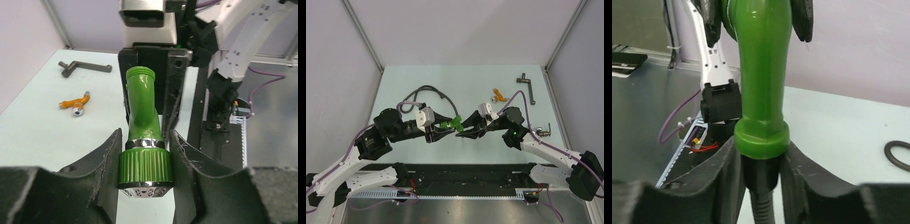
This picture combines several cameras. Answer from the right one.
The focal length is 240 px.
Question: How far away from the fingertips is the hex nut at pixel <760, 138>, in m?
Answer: roughly 0.038 metres

